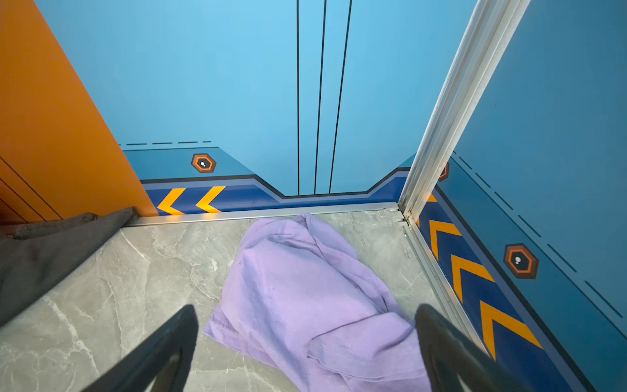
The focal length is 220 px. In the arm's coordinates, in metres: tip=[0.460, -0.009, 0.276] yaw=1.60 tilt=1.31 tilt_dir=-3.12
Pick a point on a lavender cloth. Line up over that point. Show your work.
Lavender cloth: at (298, 288)
Where the gripper would land: below the image
Error right in the image: about -0.007 m
Error up in the image: about 0.109 m
Image right, in the arm's axes = (cos(yaw), sin(yaw)) = (cos(1.60), sin(1.60)) = (-0.029, 1.000)
Image up, in the arm's axes = (-sin(yaw), cos(yaw)) = (-1.000, -0.029)
Move = error right * image right + error up * image up = -0.007 * (-0.029, 1.000) + 0.109 * (-1.000, -0.029) = (-0.109, -0.010) m
New position = tip + move = (0.460, -0.009) + (-0.109, -0.010) = (0.351, -0.019) m
Length of the move = sqrt((-0.109)^2 + (-0.010)^2) = 0.109 m
Lined up already (within 0.02 m)? 0.109 >= 0.02, so no
